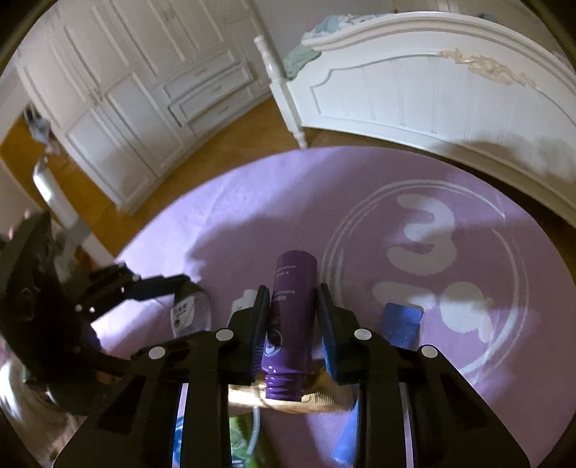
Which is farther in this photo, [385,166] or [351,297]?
[385,166]

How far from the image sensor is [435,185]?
0.425ft

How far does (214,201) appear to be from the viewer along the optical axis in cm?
20.3

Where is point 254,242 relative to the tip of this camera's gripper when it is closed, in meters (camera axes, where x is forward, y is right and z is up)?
(0.031, -0.026, 0.035)

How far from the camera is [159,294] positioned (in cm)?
14.2

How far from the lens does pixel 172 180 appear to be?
1.617m

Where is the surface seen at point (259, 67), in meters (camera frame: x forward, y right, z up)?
(1.859, -0.318, 1.859)

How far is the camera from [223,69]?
64.61 inches

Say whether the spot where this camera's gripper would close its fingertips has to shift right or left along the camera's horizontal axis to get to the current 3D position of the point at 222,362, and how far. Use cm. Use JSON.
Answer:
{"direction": "left", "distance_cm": 2.4}

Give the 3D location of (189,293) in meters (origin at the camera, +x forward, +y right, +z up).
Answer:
(0.139, -0.068, -0.036)

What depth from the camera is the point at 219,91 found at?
68.16 inches

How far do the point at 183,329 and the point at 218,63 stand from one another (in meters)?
2.369

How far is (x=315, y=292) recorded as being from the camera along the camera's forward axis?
11.4 centimetres

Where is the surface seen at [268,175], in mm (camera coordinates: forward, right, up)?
(199, -20, 60)

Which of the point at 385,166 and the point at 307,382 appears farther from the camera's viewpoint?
the point at 385,166

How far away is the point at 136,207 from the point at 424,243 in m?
2.131

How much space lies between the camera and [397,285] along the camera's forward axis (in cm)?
10.9

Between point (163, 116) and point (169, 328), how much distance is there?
1995 millimetres

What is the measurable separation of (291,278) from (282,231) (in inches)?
2.10

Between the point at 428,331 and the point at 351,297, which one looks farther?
the point at 351,297

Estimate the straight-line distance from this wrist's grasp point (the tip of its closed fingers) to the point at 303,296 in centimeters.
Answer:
2.5

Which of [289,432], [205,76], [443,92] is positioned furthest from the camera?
[205,76]

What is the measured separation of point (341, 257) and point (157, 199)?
71.24 inches

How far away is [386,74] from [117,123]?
1854 millimetres

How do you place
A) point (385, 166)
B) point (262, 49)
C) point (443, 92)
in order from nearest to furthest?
1. point (385, 166)
2. point (443, 92)
3. point (262, 49)

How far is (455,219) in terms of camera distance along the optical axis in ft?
0.365

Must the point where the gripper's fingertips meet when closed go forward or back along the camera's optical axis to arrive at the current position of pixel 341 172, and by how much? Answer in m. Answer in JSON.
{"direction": "forward", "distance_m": 0.040}
